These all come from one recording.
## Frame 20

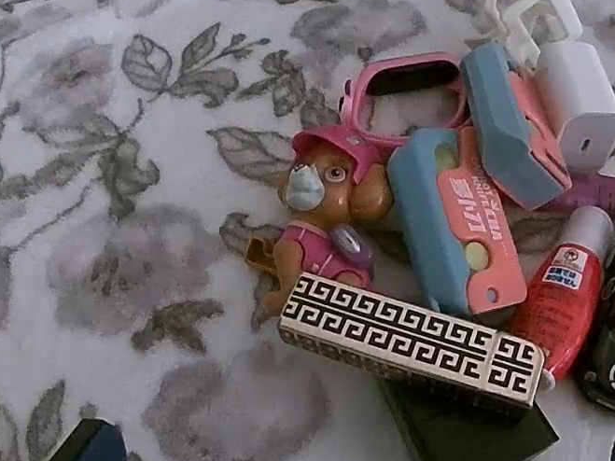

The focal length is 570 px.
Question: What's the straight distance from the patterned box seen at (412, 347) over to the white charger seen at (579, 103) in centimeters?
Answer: 11.7 centimeters.

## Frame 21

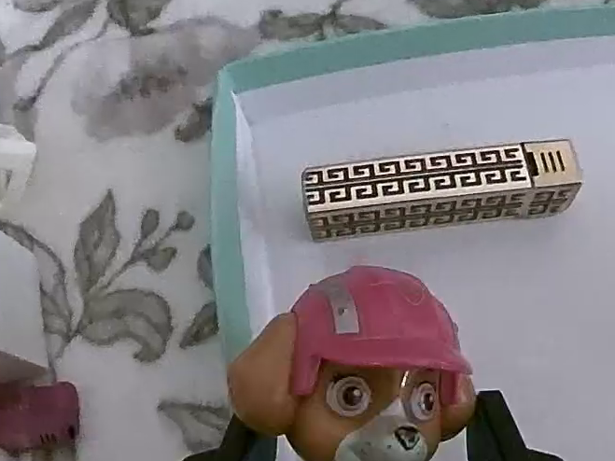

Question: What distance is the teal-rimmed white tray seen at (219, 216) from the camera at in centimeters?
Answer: 15.1 centimeters.

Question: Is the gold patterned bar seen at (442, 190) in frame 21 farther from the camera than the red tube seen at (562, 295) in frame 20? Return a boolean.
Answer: False

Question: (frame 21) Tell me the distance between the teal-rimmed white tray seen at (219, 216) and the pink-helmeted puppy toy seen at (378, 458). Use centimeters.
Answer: 8.6 centimeters.

